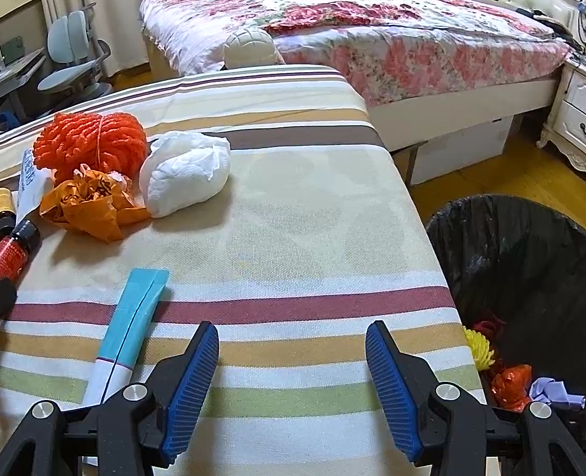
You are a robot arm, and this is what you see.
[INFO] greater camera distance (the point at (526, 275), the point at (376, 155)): point at (526, 275)
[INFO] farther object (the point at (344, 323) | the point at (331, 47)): point at (331, 47)
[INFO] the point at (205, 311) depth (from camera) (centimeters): 13.9
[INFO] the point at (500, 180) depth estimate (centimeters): 118.5
